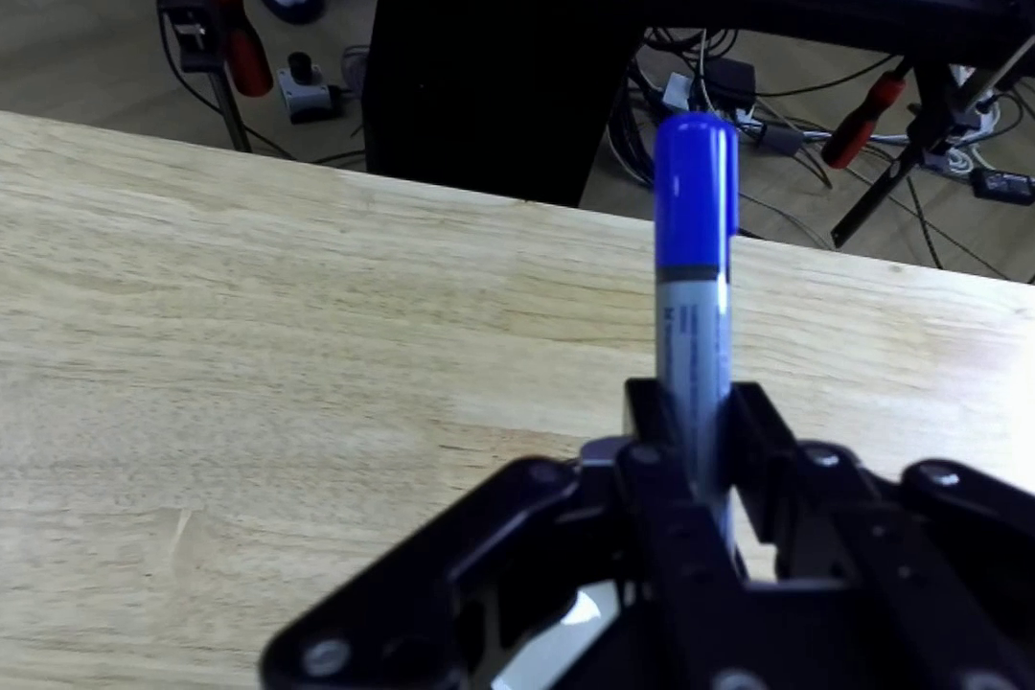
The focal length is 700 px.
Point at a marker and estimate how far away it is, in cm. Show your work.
Position in the image: (697, 137)
Opposite edges: (656, 331), (729, 331)
Apparent span = 729 - 656 = 73 px
True span ≈ 1.7 cm
Depth = focal length · true span / apparent span = 700 · 1.7 / 73 = 16.3 cm
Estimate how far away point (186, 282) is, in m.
0.332
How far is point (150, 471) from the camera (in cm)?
29.0
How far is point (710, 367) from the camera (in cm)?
16.1
